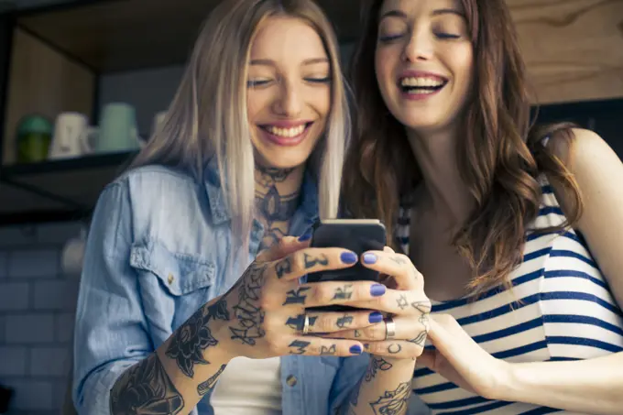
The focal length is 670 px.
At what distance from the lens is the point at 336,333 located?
2.64 feet

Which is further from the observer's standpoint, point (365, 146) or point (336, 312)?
point (365, 146)

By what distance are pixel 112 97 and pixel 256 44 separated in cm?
109

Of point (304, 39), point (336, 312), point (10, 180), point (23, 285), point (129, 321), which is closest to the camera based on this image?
point (336, 312)

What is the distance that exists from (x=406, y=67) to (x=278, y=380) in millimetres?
571

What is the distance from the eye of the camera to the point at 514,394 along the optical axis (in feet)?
3.19

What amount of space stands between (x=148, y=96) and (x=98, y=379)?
50.2 inches

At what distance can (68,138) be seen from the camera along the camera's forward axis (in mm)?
1806

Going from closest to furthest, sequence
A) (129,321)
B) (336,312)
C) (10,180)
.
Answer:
(336,312)
(129,321)
(10,180)

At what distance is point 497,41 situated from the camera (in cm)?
113

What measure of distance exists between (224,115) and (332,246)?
1.60 feet

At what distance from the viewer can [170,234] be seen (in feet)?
3.66

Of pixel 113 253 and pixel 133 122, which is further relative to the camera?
pixel 133 122

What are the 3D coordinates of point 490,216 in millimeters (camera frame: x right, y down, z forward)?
(306, 16, 1145)

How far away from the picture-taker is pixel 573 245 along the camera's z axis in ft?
3.55

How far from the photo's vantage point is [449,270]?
1.17m

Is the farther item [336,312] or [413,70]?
[413,70]

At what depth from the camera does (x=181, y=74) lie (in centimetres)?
207

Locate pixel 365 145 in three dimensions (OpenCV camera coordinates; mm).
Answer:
(105, -122, 1308)

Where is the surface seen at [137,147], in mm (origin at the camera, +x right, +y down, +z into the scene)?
(-468, -163, 1804)

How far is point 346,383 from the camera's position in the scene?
46.8 inches

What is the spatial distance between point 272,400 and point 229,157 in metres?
0.42

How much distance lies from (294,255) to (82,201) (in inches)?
57.7
